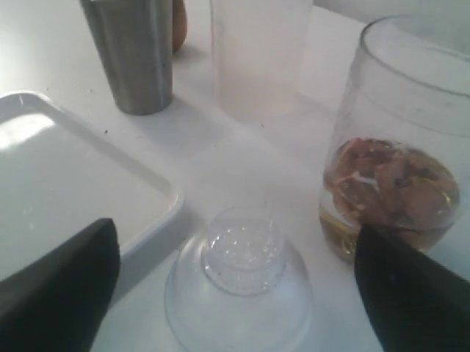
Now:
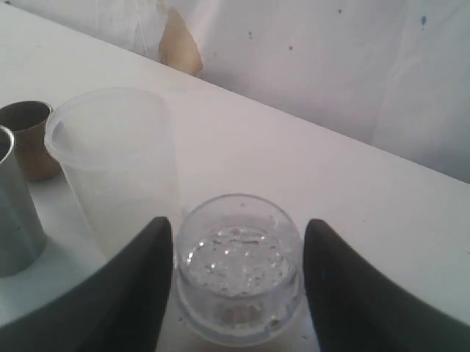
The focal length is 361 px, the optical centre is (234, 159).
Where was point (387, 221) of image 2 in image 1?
out of view
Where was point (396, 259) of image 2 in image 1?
out of view
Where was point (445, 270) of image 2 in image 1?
out of view
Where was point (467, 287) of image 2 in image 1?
out of view
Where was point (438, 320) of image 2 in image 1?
on the gripper
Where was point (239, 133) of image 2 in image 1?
[334, 46]
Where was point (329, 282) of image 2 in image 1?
on the gripper
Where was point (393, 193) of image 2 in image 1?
out of view
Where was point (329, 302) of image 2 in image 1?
on the gripper
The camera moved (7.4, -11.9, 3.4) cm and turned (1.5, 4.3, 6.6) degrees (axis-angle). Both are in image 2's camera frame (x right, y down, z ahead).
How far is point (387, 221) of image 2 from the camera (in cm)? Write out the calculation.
Match in image 1: out of view, so can't triangulate
Estimated depth ~ 34.9 cm
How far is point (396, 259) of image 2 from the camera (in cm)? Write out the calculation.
Match in image 1: out of view, so can't triangulate
Estimated depth ~ 31.6 cm
